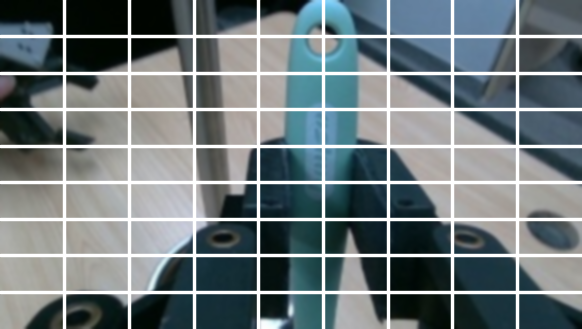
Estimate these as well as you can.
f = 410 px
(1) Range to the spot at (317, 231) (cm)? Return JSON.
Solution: {"result_cm": 11.0}
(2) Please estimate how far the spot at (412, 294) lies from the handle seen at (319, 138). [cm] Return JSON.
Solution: {"result_cm": 3.8}
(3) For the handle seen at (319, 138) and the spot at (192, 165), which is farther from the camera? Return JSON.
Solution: {"result": "spot at (192, 165)"}
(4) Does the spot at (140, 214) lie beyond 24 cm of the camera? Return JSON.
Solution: {"result": true}
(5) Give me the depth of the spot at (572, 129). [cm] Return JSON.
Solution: {"result_cm": 146.7}
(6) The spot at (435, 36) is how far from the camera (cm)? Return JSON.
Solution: {"result_cm": 159.0}
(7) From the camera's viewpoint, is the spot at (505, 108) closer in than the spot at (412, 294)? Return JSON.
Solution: {"result": false}
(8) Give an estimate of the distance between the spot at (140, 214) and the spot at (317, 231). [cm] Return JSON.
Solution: {"result_cm": 35.5}
